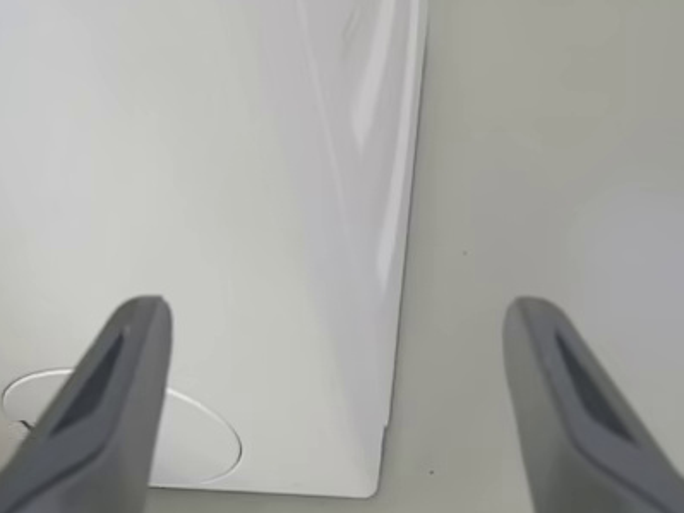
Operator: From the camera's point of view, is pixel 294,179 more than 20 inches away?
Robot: No.
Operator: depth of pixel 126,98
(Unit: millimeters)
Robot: ~200 millimeters.
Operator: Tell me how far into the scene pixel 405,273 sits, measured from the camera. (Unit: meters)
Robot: ~0.480 meters.
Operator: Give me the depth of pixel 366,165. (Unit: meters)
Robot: ~0.334 meters.
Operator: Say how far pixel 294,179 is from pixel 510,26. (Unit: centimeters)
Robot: ~43.5 centimeters.
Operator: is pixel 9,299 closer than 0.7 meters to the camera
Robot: Yes.
